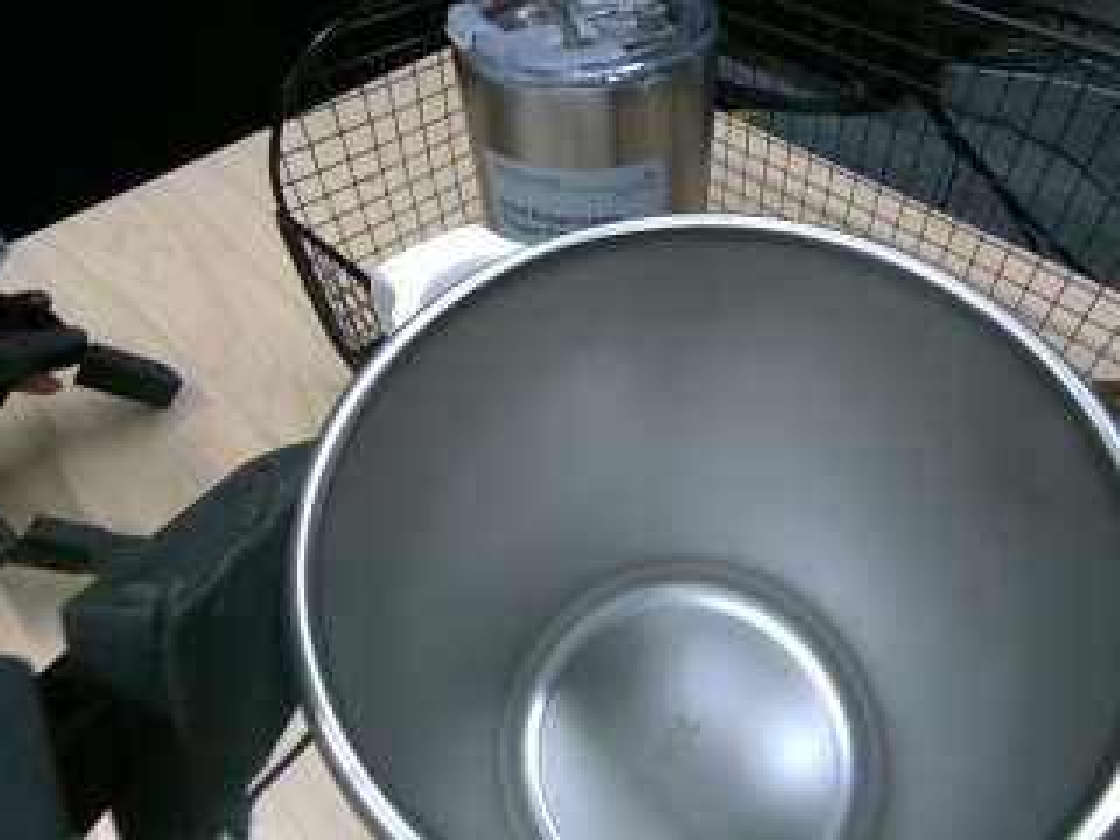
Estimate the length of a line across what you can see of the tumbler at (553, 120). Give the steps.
Physical span ≈ 8.0 cm
Edge pixels: (467, 120), (712, 120)
Span in pixels = 712 - 467 = 245 px
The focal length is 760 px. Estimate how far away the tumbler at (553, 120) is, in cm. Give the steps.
Depth = focal length · physical span / span in pixels = 760 · 8.0 / 245 = 24.8 cm
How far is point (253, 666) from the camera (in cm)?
6.6
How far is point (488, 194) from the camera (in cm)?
26.6
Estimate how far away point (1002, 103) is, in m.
1.681
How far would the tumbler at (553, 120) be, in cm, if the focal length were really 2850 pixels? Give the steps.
Depth = focal length · physical span / span in pixels = 2850 · 8.0 / 245 = 93.1 cm
